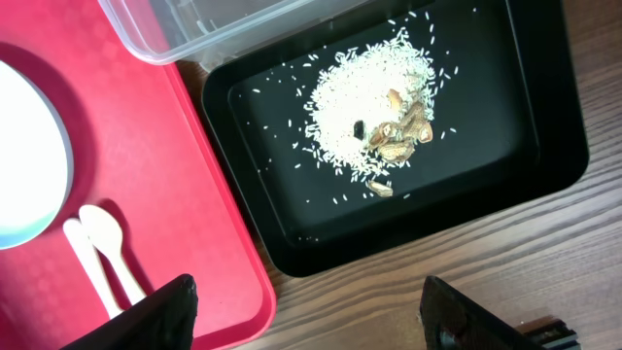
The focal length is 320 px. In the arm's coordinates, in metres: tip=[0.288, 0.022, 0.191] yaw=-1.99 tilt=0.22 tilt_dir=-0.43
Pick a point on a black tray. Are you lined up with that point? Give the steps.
Black tray: pixel (512, 157)
Going straight down, the gripper lands at: (308, 168)
Error right in the picture ≈ 0.185 m
Error up in the picture ≈ 0.012 m
Picture right, in the arm's axes = (cos(yaw), sin(yaw)) = (cos(-1.99), sin(-1.99)) = (-0.407, -0.913)
Picture up, in the arm's axes = (-sin(yaw), cos(yaw)) = (0.913, -0.407)
Move = error right × picture right + error up × picture up = 0.185 × (-0.407, -0.913) + 0.012 × (0.913, -0.407) = (-0.064, -0.174) m
Goal = tip + move = (0.288, 0.022) + (-0.064, -0.174) = (0.224, -0.152) m
Length of the move = √((-0.064)² + (-0.174)²) = 0.185 m
Lined up (within 0.02 m)? 0.185 ≥ 0.02, so no
